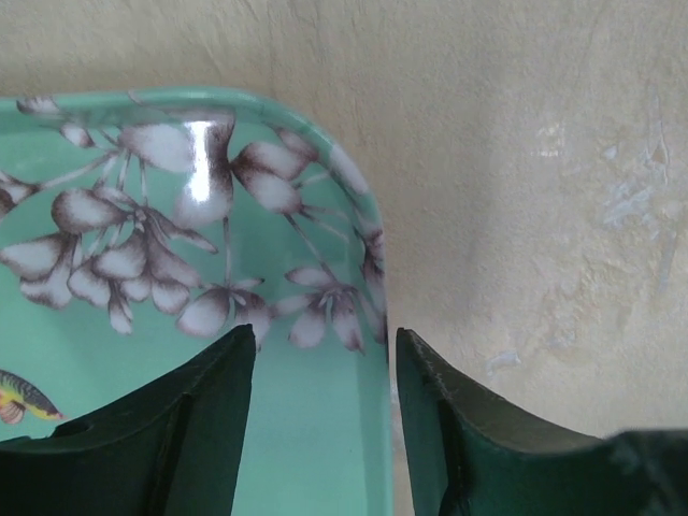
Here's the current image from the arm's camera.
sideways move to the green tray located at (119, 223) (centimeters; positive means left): +6
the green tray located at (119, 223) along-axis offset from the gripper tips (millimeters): 22
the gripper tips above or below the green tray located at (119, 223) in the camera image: below
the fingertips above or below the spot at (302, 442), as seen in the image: above
